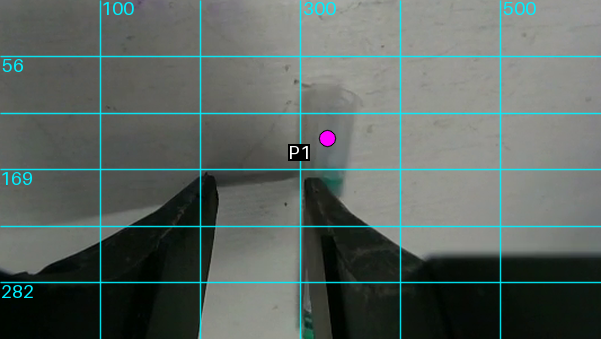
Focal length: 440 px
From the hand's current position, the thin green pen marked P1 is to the right.
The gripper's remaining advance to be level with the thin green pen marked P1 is 14 millimeters.
